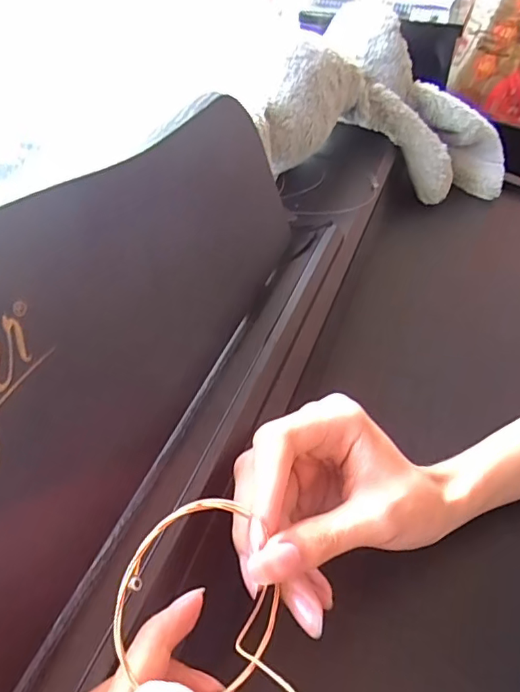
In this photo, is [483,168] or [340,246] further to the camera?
[483,168]

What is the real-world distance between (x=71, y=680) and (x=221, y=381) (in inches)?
6.52

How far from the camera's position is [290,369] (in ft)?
1.043

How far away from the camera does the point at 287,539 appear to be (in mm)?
193

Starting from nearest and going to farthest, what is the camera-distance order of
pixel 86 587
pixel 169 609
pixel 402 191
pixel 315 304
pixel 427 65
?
pixel 169 609 < pixel 86 587 < pixel 315 304 < pixel 402 191 < pixel 427 65

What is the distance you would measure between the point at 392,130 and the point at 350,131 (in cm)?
5.2

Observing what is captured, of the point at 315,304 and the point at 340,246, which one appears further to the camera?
the point at 340,246

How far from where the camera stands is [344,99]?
0.521 m

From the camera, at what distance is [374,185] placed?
50.0cm

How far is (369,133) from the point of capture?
1.857 ft

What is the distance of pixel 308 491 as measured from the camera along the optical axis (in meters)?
0.252

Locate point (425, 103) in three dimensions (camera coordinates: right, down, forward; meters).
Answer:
(0.191, -0.278, 0.596)

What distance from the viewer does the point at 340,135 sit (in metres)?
0.598

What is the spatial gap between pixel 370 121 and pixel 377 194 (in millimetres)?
118

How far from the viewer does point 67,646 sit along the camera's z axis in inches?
7.97

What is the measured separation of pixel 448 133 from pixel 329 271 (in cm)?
34.8

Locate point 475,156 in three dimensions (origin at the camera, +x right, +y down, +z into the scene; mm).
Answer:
(270, -236, 641)

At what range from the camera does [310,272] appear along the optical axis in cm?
38.0

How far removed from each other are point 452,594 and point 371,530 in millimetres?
297

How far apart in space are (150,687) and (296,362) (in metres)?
0.207

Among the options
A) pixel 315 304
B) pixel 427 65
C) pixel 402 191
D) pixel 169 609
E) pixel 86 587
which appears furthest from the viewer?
pixel 427 65

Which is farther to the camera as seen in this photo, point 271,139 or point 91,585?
point 271,139

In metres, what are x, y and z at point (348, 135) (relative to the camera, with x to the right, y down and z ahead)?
(0.102, -0.238, 0.592)
